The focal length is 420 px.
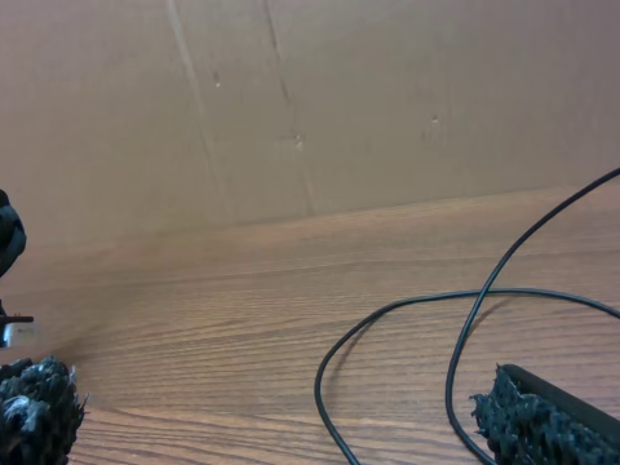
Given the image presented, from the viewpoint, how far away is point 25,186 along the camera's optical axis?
2.420 ft

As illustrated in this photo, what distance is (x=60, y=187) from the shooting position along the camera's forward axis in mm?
725

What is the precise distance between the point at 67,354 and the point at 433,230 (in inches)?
18.24

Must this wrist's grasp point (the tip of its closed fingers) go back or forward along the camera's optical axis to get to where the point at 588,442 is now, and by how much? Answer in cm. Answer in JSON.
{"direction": "back", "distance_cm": 2.7}

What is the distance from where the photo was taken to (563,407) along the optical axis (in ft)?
0.245

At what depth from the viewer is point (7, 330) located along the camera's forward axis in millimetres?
368

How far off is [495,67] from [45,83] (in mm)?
661

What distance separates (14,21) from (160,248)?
16.05 inches

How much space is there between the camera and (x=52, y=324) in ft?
1.737

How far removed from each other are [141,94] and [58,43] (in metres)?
0.146

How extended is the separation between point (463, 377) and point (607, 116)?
41.2 centimetres

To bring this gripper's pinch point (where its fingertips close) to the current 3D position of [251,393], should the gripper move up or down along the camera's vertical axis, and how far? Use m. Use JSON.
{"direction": "down", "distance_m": 0.103}

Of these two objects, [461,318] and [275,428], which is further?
[461,318]

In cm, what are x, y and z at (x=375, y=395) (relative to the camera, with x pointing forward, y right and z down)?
(32.7, 5.0, 12.7)

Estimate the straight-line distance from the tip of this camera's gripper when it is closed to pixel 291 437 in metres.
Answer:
0.243

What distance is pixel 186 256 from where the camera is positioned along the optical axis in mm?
631

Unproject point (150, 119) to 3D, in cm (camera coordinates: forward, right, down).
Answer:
(63.6, -24.8, -17.5)

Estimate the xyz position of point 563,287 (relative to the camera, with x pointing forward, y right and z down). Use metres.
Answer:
(0.394, 0.233, 0.050)

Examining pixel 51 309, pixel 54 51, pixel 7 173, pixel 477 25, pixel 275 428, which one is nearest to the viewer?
pixel 275 428

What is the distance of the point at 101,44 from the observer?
59.8 centimetres

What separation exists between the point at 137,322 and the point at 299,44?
409mm

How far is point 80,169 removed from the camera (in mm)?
701

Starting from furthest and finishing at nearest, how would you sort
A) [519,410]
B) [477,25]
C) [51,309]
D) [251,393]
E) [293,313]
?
[51,309] → [477,25] → [293,313] → [251,393] → [519,410]

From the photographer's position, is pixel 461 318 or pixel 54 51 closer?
pixel 461 318

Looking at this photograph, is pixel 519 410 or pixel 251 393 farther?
pixel 251 393

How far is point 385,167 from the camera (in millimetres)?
606

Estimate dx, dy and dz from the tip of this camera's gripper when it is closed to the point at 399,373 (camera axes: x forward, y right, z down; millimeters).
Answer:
(247, 77, 80)
